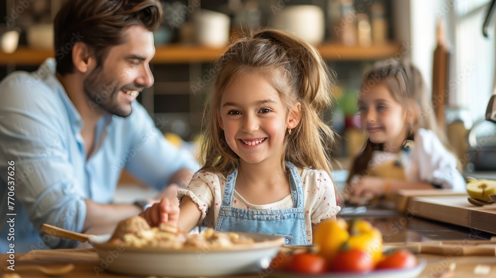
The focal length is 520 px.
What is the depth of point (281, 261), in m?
0.70
